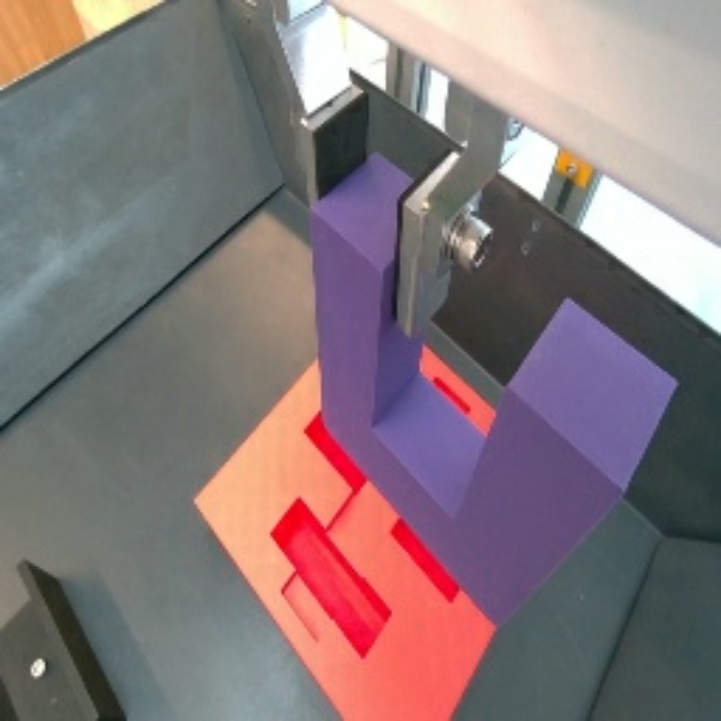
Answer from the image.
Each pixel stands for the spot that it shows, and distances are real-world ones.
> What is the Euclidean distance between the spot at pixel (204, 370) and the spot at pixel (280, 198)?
Best guess: 8.6 inches.
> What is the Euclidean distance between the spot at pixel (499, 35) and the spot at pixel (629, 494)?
Best guess: 17.8 inches.
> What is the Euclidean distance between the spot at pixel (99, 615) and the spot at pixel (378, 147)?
Best guess: 17.6 inches.
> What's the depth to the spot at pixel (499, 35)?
About 2.6 inches from the camera.
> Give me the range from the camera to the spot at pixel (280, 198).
I'd say 23.7 inches.
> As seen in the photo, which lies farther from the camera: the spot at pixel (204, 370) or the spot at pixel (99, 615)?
The farther one is the spot at pixel (204, 370).
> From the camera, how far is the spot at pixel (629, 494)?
Maybe 16.6 inches.
